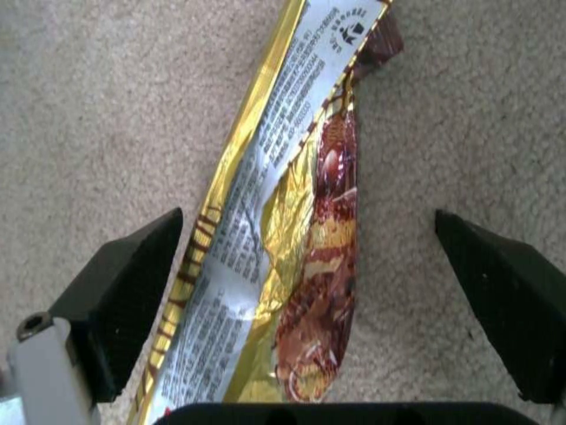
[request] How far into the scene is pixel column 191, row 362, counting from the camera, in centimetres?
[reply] 11.5
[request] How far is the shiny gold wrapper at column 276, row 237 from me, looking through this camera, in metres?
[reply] 0.117
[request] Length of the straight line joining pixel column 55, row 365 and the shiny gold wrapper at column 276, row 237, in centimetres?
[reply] 7.4
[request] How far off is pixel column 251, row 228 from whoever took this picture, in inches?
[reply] 4.7
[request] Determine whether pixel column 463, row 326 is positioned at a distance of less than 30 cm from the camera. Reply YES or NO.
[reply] YES
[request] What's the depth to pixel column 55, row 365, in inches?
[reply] 2.4
